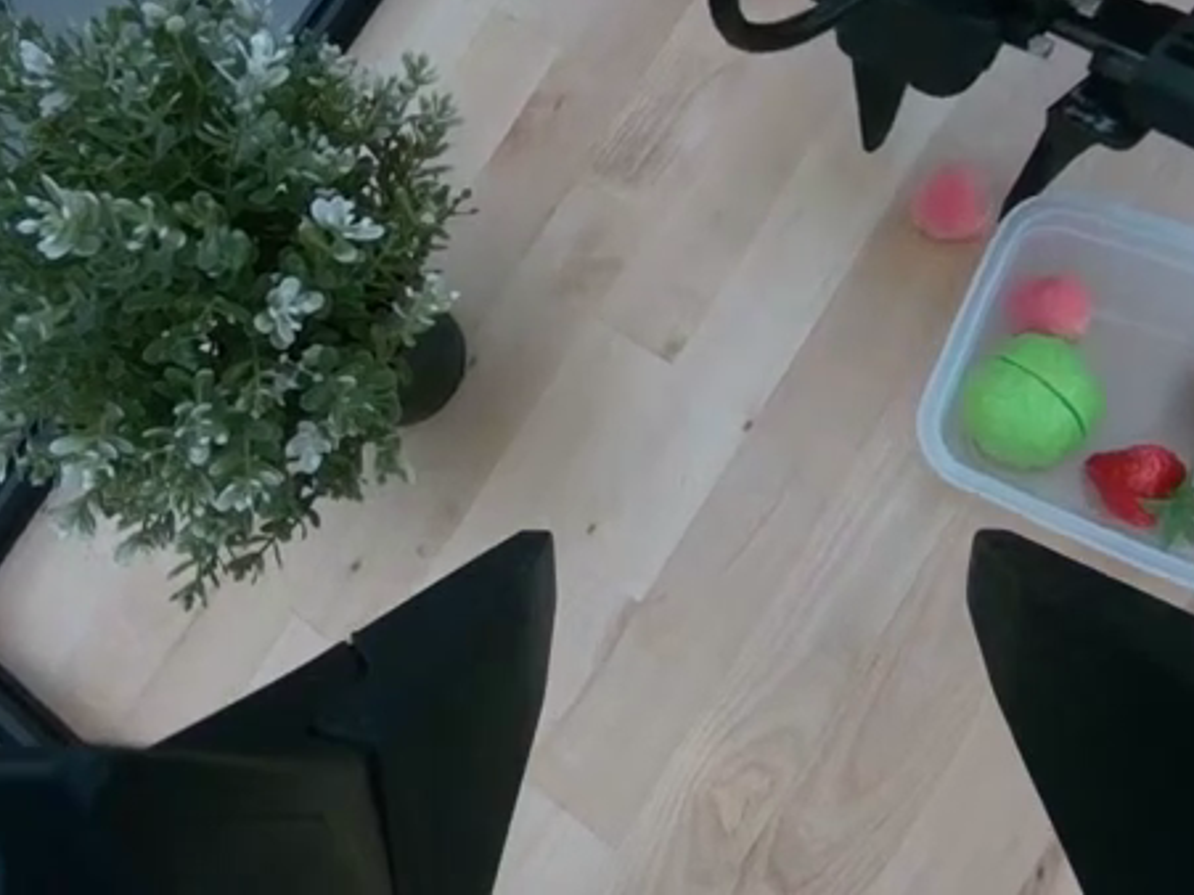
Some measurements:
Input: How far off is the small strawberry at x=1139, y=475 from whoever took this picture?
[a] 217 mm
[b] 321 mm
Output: [b]
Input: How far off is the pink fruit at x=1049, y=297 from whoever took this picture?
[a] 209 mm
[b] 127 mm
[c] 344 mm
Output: [c]
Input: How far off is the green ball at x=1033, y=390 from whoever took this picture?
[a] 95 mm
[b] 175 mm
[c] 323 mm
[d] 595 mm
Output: [c]
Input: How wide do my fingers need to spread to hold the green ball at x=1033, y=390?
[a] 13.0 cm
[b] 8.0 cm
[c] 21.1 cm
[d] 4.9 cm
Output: [d]
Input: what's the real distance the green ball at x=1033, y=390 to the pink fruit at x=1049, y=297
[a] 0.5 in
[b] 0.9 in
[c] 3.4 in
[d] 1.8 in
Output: [d]
